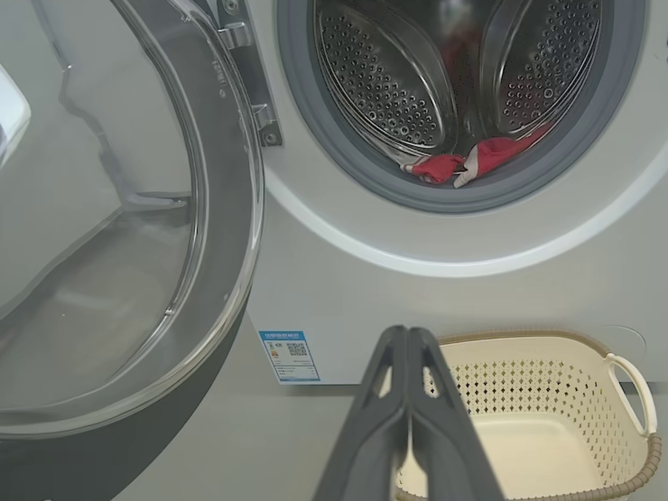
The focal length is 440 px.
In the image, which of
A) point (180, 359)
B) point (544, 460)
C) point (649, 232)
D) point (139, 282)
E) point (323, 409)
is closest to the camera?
point (180, 359)

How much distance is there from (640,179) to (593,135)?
68 mm

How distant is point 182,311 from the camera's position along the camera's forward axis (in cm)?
33.4

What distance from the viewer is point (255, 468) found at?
0.591 meters

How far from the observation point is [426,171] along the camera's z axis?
495 millimetres

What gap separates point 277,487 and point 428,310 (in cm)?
30.3

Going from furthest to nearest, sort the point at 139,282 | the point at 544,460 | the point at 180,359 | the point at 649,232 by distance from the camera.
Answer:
the point at 544,460
the point at 649,232
the point at 139,282
the point at 180,359

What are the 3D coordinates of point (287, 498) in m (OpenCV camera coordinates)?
(-0.060, 0.315, 0.543)

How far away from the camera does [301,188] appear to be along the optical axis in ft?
1.685

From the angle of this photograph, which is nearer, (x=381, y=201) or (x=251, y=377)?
(x=381, y=201)

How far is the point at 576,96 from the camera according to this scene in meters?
0.411

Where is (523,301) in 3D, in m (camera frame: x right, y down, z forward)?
(0.228, 0.062, 0.502)

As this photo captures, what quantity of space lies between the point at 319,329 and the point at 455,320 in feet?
0.605

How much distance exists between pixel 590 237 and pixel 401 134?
240 millimetres

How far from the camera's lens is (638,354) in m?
0.511

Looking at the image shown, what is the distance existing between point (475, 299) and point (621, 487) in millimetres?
249

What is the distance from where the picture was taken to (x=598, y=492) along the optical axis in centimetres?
33.4

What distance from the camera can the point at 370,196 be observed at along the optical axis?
50.1cm

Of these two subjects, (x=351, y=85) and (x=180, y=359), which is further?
(x=351, y=85)

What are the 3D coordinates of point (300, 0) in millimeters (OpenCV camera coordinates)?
(-28, -223, 421)

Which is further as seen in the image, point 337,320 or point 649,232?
point 337,320

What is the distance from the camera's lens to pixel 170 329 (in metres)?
0.323

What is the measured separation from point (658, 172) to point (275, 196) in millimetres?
395
